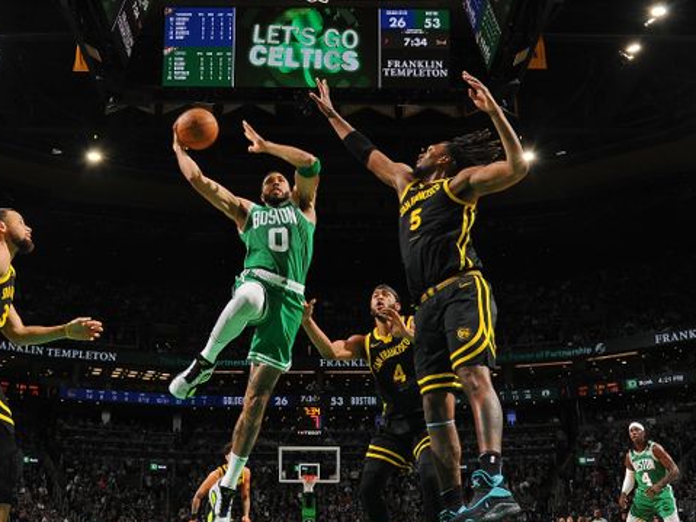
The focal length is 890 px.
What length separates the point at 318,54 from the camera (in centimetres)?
1051

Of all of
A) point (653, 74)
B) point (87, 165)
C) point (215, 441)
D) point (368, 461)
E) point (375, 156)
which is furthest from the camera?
point (215, 441)

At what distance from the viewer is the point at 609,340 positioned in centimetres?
3289

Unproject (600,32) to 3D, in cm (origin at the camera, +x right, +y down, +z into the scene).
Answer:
(530, -481, 1900)

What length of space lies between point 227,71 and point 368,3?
2268 millimetres

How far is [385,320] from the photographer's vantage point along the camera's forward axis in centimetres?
760

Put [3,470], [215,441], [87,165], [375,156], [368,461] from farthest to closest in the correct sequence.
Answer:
[215,441] → [87,165] → [368,461] → [375,156] → [3,470]

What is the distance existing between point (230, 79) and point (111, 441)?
26.0 metres

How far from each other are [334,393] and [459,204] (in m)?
29.2

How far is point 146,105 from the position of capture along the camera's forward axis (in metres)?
11.0

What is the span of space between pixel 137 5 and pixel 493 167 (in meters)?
6.69

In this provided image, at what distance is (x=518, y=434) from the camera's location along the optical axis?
1392 inches

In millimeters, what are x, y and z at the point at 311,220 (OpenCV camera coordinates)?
(-266, -295, 6429)

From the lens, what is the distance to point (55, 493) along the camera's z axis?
29.6m

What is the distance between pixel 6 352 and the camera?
30.1 metres

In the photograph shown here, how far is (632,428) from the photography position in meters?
12.0

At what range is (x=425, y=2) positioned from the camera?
38.7 ft

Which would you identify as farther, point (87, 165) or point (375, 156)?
point (87, 165)

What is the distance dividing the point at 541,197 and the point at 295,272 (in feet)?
89.3

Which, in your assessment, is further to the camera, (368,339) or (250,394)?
(368,339)

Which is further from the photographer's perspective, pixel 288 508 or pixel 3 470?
pixel 288 508

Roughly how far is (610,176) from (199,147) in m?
26.3

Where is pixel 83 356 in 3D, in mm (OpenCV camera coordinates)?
(-9549, 3466, 31700)
